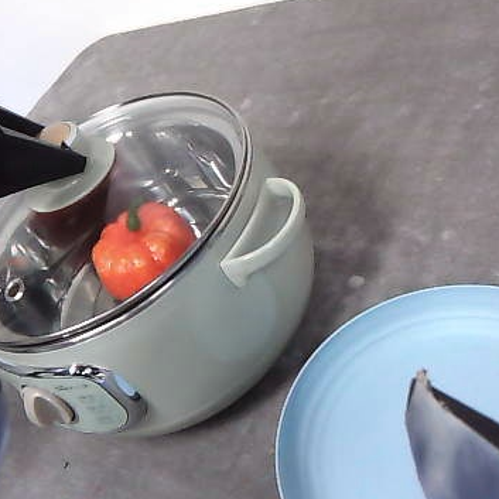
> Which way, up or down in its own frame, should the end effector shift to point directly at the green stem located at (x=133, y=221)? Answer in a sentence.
In gripper coordinates, the vertical direction toward the green stem located at (x=133, y=221) is down.
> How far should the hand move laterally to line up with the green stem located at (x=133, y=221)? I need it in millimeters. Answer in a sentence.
I need to move sideways to line up with the green stem located at (x=133, y=221), and the move is 54 mm left.
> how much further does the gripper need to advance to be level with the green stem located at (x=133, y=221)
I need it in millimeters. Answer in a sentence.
The along-axis distance from the fingertips to the green stem located at (x=133, y=221) works out to 335 mm.
